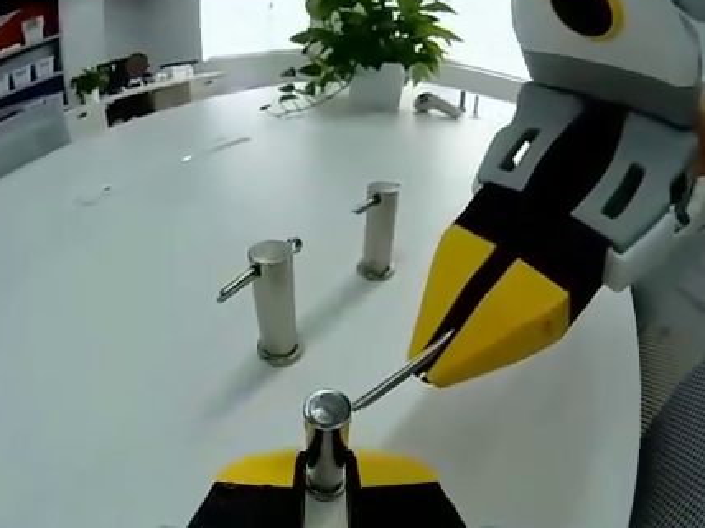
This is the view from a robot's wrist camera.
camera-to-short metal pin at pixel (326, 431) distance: 0.088 meters
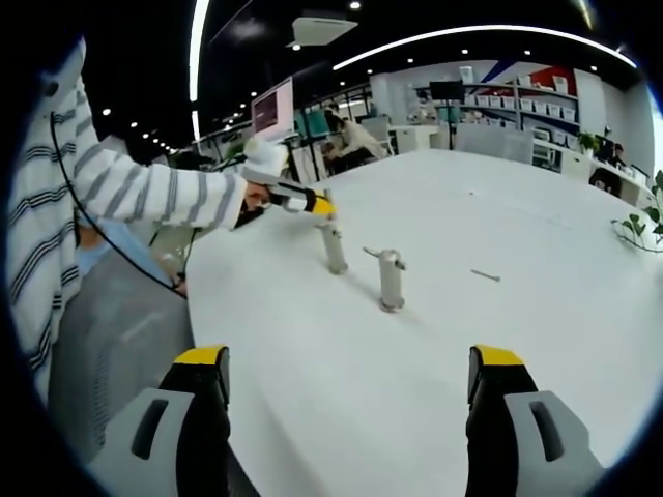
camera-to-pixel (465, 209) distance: 0.378 meters
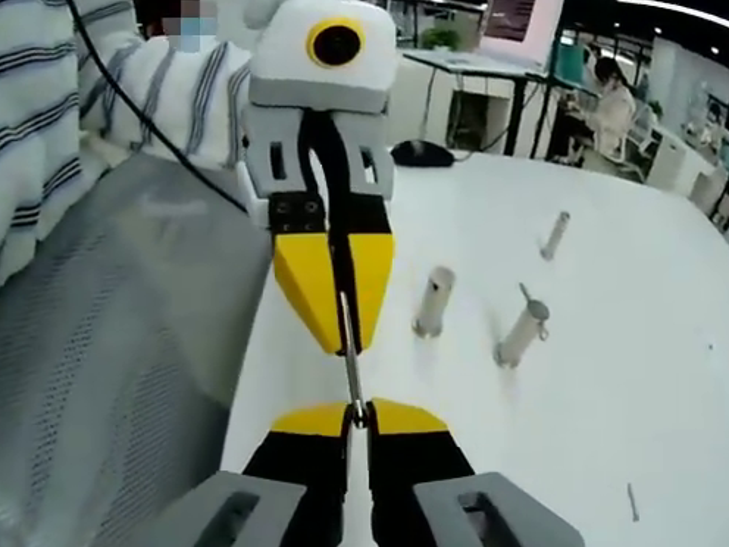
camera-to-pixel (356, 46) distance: 0.117 meters
